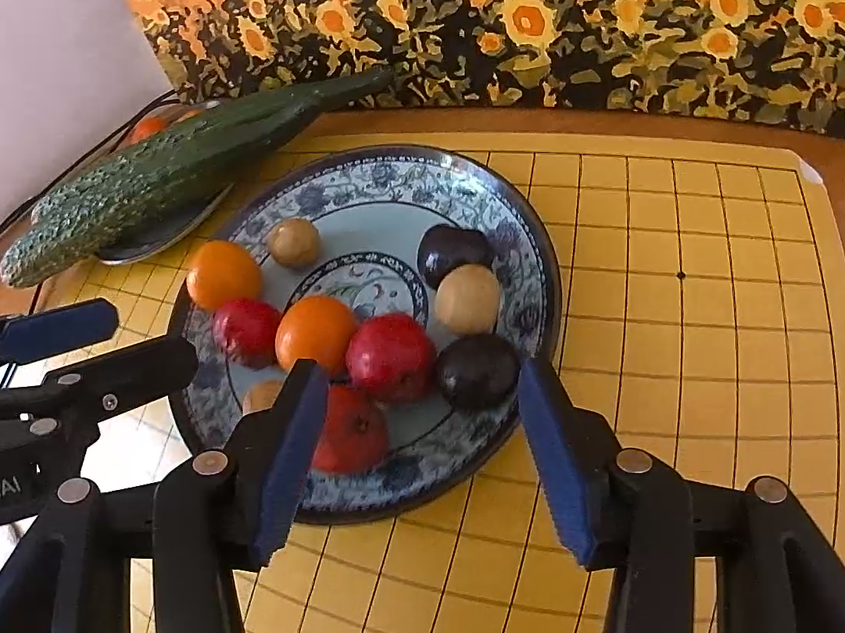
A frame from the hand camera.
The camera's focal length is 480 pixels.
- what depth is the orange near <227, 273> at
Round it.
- ~8in
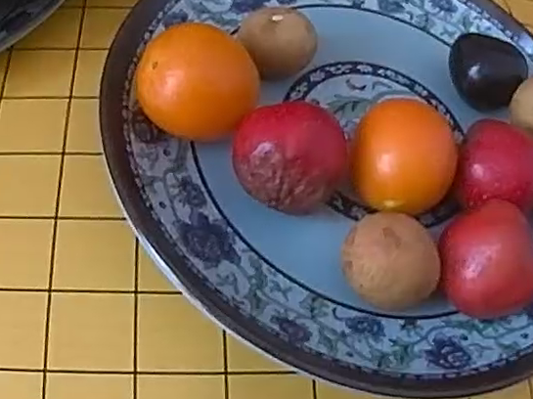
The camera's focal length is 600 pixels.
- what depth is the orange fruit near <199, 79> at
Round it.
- ~6in
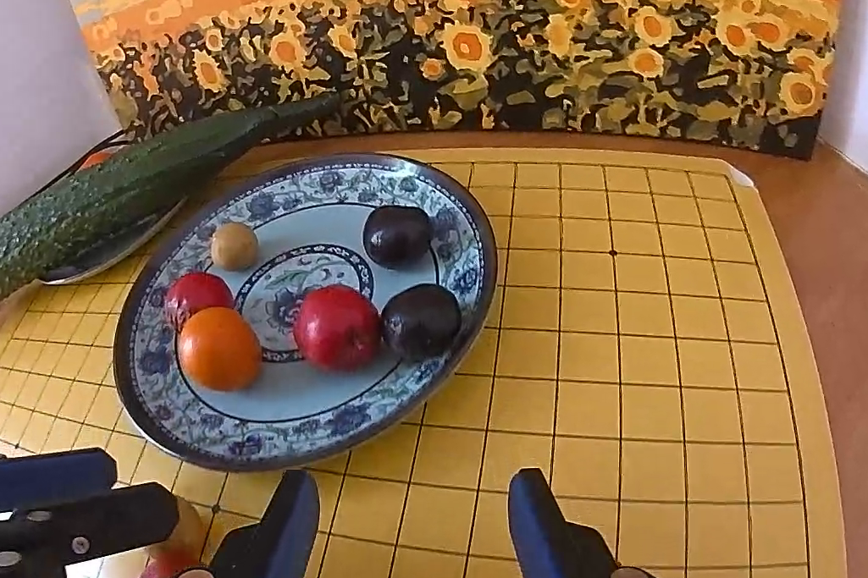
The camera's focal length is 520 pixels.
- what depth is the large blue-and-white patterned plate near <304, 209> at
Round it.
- ~10in
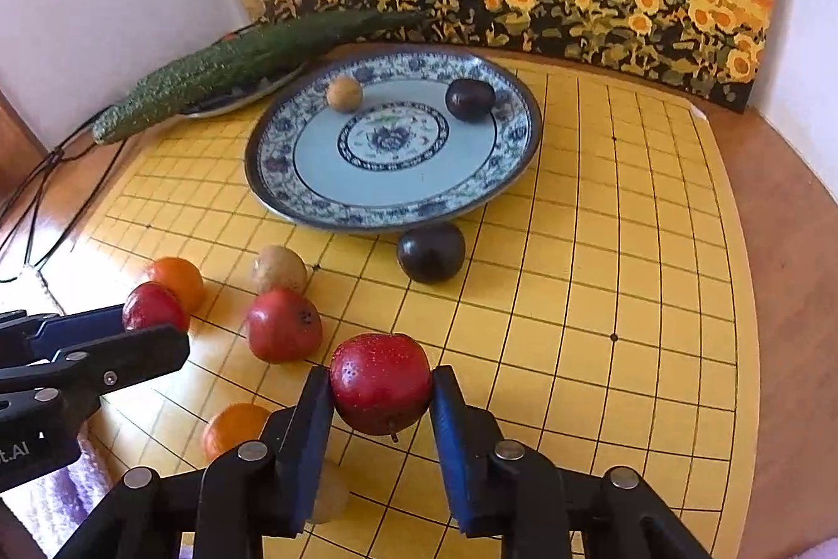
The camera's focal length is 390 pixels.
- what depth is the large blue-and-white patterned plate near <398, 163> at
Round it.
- ~8in
